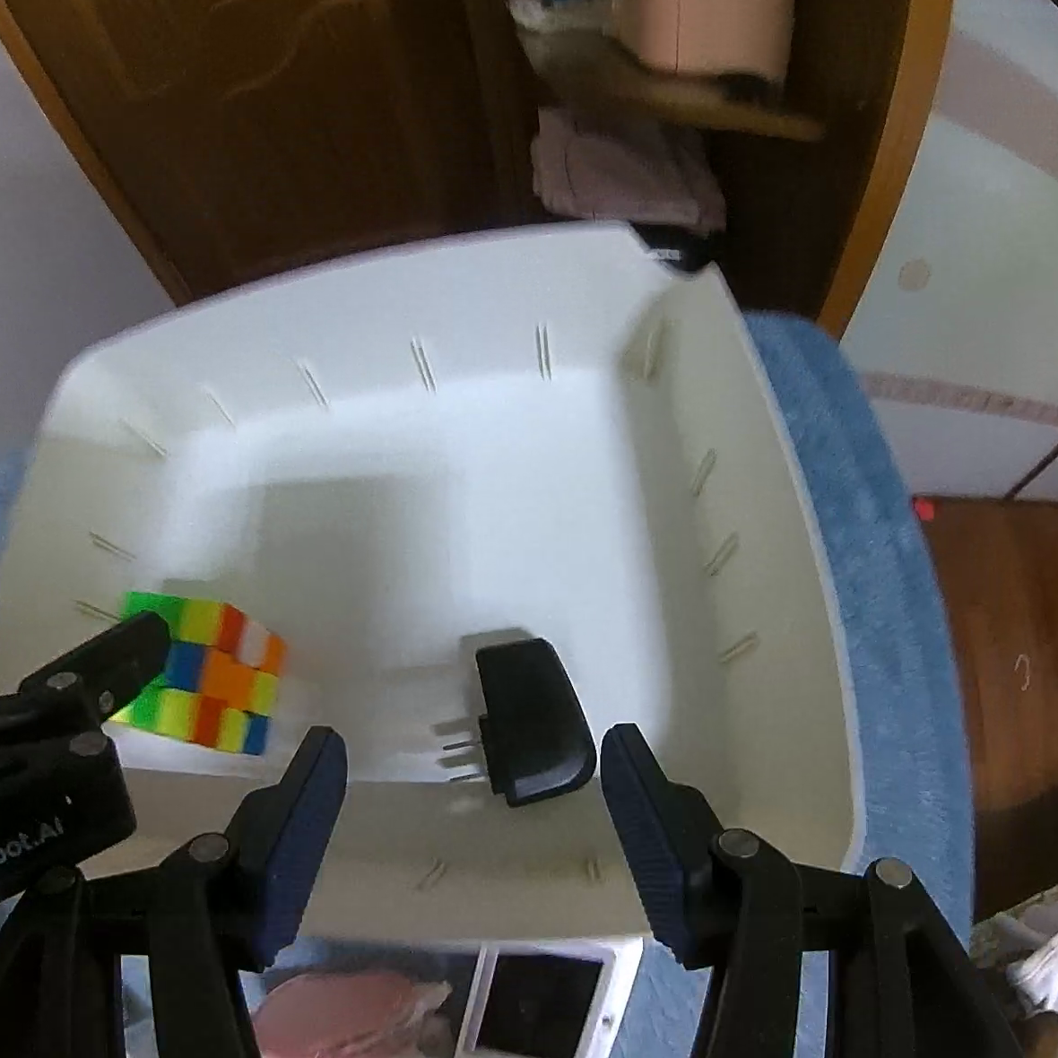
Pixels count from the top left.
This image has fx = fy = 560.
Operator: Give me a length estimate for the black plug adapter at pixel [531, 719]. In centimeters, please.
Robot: 5.5 centimeters.
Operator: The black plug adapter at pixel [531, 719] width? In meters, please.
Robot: 0.035 meters.
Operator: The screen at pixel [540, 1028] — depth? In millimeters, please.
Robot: 151 millimeters.
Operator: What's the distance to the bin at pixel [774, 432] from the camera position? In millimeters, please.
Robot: 150 millimeters.
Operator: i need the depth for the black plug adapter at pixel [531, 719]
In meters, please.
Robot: 0.176 meters.
